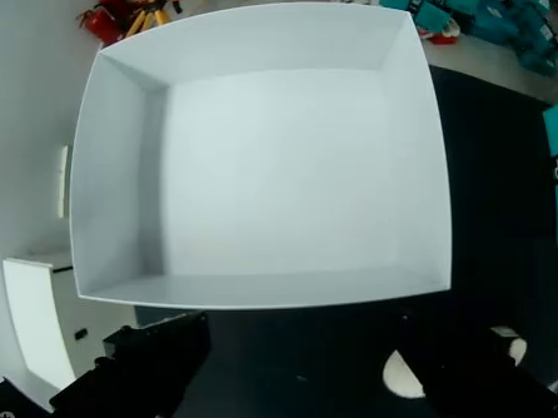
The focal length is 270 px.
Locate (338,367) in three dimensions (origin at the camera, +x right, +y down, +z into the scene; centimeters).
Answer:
(8.3, 22.9, 32.8)

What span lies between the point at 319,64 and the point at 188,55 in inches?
7.26

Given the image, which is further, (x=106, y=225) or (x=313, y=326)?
(x=313, y=326)

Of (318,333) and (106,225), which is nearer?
(106,225)

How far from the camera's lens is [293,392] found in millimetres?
331

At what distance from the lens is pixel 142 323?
0.359 meters

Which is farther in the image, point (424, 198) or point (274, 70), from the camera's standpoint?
point (274, 70)

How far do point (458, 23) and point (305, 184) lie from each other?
5.134ft

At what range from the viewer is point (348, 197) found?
0.340 metres

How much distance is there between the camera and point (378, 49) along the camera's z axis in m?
0.287

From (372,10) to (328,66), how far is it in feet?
0.445

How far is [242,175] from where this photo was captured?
35.2 centimetres

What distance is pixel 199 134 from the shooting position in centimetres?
36.1

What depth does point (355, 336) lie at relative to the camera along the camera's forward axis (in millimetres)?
328

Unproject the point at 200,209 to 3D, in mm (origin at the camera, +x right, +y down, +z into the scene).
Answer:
(-108, 0, 355)

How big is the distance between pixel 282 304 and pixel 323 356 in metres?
0.193

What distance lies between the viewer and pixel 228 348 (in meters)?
0.344
